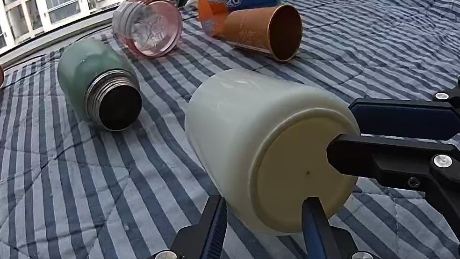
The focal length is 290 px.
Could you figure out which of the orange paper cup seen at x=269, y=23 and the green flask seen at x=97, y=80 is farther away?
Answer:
the orange paper cup
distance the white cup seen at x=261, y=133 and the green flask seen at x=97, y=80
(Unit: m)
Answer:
0.191 meters
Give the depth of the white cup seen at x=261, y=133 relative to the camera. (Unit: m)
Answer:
0.107 meters
